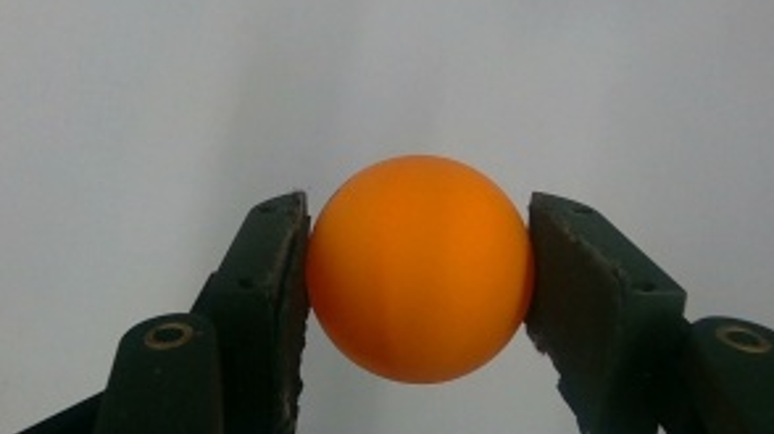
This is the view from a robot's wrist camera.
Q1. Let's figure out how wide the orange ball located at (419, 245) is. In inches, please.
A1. 1.3 in.

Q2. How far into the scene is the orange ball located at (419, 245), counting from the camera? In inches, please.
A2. 3.1 in.

